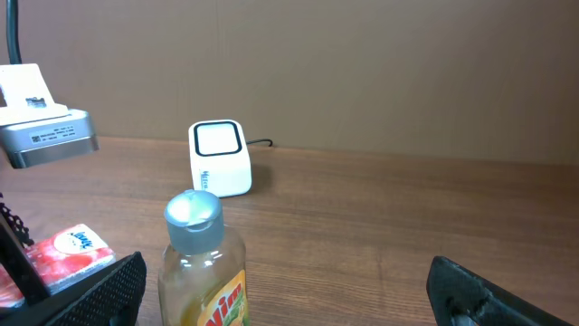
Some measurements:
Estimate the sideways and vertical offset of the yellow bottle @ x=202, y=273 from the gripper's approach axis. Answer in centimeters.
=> left: 4.7 cm, down: 5.2 cm
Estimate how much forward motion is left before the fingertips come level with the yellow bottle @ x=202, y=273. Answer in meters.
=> about 0.050 m
